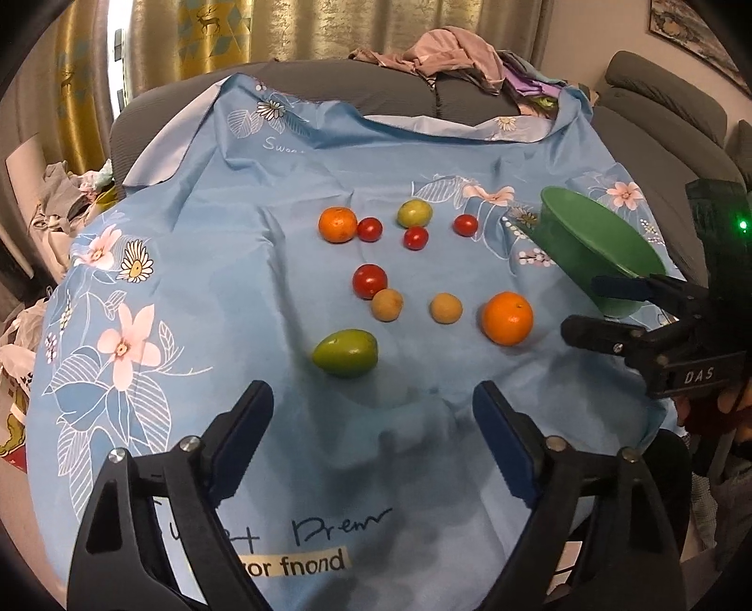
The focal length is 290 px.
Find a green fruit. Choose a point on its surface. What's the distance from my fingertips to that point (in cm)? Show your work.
Where the fingertips would meet: at (376, 382), depth ≈ 13.1 cm
Green fruit: at (348, 353), depth ≈ 18.5 cm
Forward = object depth - fingertip depth = 18.5 - 13.1 = 5.4 cm
Right of the fingertips ≈ -1.8 cm
Down from the fingertips ≈ -0.5 cm
Total distance = √(forward² + right² + down²) = √(5.4² + (-1.8)² + (-0.5)²) = 5.7 cm
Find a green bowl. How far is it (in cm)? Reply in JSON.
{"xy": [567, 228], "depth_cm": 23.5}
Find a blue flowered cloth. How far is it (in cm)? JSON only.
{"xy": [374, 497], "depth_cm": 12.5}
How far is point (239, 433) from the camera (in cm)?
7.8
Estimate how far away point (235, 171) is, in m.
0.396
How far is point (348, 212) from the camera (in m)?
0.291
